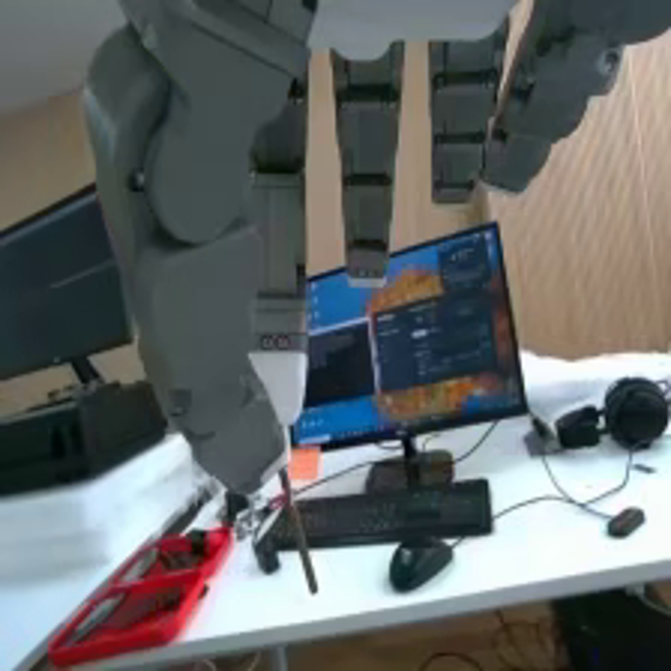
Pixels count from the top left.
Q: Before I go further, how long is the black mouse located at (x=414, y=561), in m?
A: I'd say 0.095 m.
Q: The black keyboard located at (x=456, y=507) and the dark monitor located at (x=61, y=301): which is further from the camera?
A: The dark monitor, it's more distant.
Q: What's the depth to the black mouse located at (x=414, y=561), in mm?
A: Looks like 601 mm.
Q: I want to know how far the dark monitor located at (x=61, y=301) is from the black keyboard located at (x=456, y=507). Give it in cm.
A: ~109.6 cm
